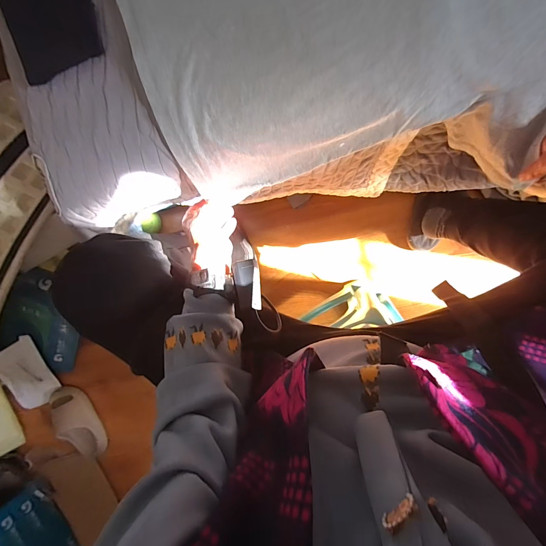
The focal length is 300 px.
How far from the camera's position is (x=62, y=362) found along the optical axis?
96.0cm

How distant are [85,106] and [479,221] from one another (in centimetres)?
68.2

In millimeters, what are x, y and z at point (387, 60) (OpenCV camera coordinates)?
(146, -271, 369)

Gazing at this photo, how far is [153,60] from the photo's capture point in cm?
41.3

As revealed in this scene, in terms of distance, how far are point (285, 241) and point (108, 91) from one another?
1.679ft

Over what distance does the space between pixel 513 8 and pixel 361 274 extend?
0.542 m

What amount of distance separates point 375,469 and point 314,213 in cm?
68.3

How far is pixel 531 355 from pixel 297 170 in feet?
1.265

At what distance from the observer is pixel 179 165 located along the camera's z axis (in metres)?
0.455

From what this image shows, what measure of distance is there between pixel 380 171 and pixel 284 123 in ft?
0.840

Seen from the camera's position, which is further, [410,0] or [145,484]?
[410,0]

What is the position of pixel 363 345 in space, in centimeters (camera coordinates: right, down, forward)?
(10.6, 8.3, 35.3)

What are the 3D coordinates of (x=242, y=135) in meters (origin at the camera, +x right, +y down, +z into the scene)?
(-0.042, -0.198, 0.427)

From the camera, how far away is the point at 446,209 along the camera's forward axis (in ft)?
2.083

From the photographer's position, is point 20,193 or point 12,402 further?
point 12,402

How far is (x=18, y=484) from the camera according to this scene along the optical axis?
975mm

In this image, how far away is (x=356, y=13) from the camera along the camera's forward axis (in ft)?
1.206

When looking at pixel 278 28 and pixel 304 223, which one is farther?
pixel 304 223

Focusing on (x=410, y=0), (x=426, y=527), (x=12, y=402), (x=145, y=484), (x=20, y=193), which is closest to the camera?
(x=426, y=527)

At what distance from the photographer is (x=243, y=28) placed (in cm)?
39.6

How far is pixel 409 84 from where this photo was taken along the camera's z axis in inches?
15.05

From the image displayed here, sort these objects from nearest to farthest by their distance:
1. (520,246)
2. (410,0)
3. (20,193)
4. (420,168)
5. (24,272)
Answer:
(410,0) → (520,246) → (420,168) → (20,193) → (24,272)

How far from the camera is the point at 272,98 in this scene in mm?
401
